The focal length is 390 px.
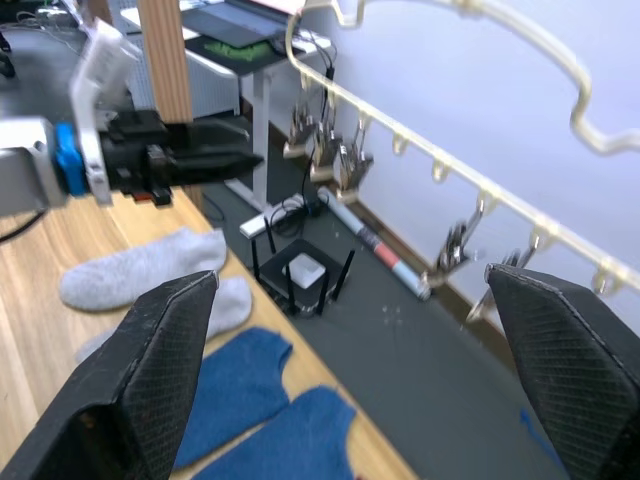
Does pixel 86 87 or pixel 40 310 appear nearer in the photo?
pixel 86 87

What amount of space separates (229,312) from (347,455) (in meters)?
0.18

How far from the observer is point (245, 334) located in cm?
40.5

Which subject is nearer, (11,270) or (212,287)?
(212,287)

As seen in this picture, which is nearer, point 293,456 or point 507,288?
point 507,288

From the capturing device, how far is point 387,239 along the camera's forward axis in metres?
1.39

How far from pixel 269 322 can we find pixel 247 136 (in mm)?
210

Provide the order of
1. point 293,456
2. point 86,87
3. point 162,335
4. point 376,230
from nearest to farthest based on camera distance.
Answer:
1. point 162,335
2. point 86,87
3. point 293,456
4. point 376,230

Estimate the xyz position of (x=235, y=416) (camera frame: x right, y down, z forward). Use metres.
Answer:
(-0.076, 0.158, 0.348)

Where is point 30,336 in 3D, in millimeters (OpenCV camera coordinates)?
(-282, 95, 376)

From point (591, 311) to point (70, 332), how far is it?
17.30 inches

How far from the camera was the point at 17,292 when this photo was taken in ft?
1.33

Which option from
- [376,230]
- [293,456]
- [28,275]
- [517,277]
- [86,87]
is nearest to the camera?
[517,277]

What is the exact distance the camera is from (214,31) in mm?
1003

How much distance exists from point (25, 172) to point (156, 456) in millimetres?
240

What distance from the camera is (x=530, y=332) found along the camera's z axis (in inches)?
3.39

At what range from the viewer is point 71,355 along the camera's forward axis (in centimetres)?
36.9

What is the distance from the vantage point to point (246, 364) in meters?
0.38

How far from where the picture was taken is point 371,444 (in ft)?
1.16

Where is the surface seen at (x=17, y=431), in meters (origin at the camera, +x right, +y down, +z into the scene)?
(-0.251, 0.159, 0.321)

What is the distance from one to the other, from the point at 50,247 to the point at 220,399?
10.94 inches

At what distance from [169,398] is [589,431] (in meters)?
0.07

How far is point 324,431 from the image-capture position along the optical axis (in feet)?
1.15
